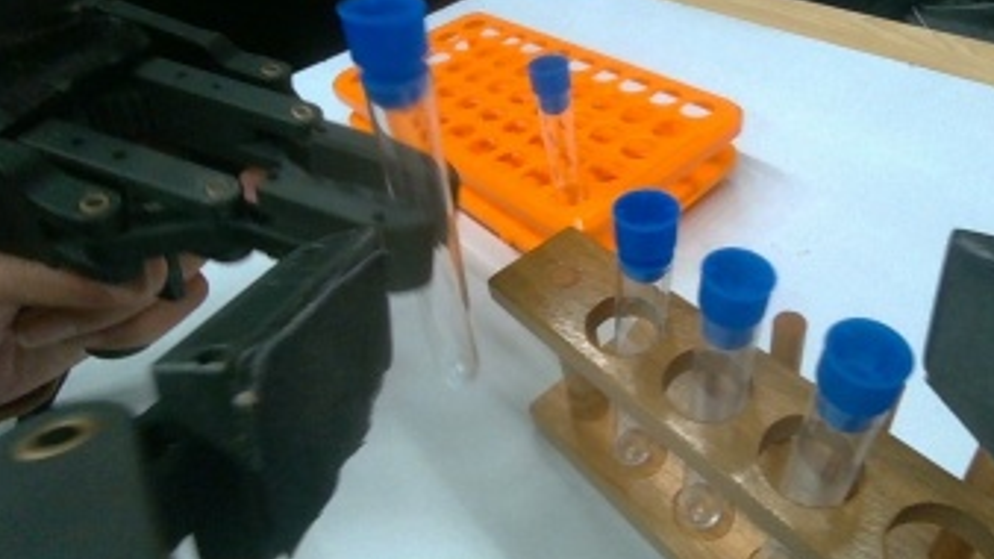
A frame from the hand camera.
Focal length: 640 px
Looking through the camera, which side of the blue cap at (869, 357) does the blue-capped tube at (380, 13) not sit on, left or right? Right
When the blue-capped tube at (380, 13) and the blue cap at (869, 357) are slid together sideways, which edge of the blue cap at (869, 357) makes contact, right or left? Left
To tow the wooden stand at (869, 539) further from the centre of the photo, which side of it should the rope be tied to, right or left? Right
